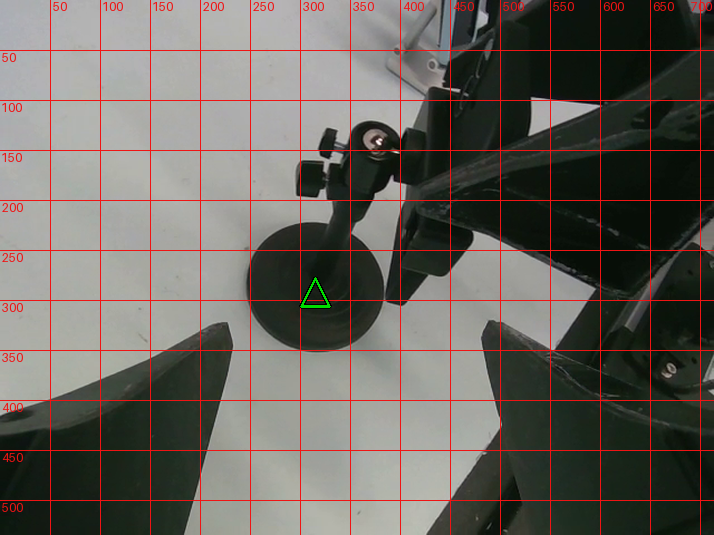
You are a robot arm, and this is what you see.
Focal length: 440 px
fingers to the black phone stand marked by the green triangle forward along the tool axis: 4.9 in
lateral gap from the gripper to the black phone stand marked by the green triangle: Left by 1.3 in
